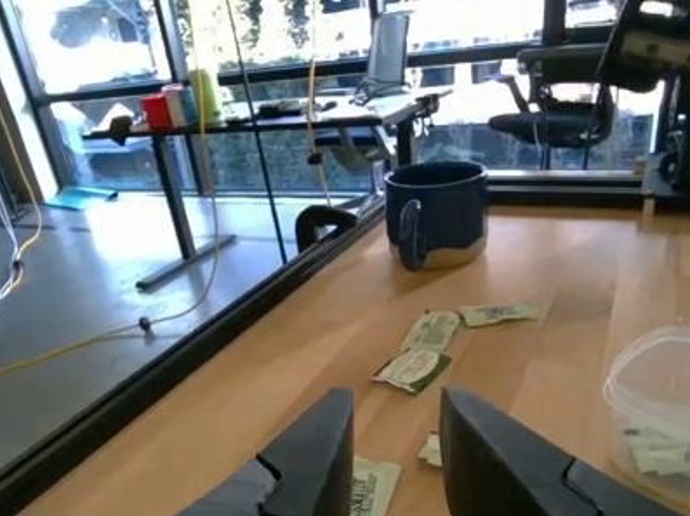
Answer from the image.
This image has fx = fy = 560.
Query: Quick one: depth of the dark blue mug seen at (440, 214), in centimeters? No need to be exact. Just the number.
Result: 54
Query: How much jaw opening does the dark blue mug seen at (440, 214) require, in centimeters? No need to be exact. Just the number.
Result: 10
